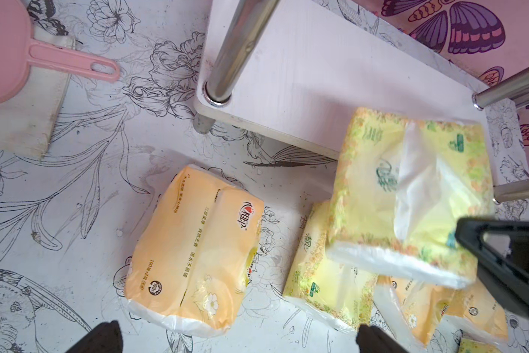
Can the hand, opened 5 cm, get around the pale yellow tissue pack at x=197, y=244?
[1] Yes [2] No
[2] No

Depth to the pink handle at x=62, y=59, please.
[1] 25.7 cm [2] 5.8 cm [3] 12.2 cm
[1] 25.7 cm

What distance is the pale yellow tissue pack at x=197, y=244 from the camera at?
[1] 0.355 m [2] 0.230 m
[2] 0.230 m

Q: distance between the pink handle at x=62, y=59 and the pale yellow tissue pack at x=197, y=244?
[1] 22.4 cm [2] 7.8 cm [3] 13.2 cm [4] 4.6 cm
[1] 22.4 cm

